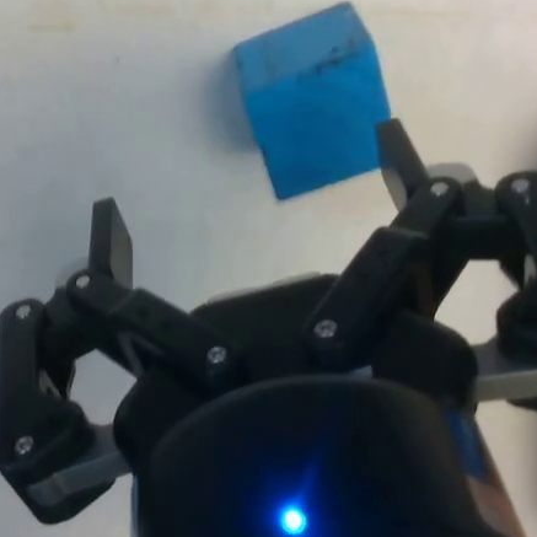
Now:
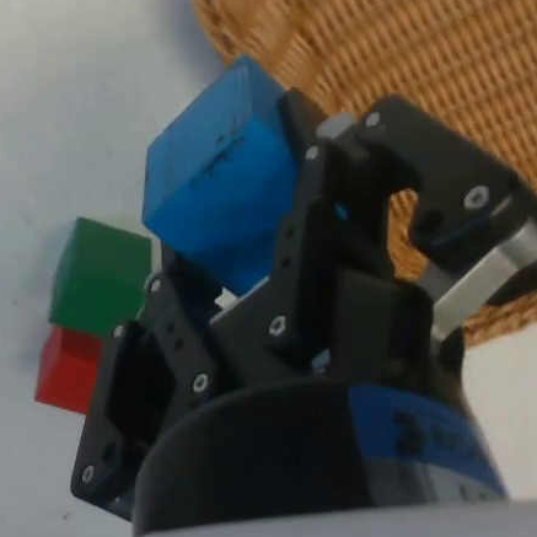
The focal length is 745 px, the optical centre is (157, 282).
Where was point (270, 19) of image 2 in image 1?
out of view
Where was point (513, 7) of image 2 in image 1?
out of view
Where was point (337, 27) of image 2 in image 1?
out of view
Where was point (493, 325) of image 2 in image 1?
out of view
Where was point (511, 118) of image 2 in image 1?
out of view
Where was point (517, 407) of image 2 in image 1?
out of view
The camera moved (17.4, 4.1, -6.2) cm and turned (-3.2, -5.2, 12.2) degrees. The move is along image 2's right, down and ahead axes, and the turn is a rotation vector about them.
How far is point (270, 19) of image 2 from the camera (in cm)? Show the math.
Same point in image 1: out of view, so can't triangulate
Depth: about 36.4 cm
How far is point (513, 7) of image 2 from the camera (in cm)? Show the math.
Same point in image 1: out of view, so can't triangulate
Depth: about 37.6 cm
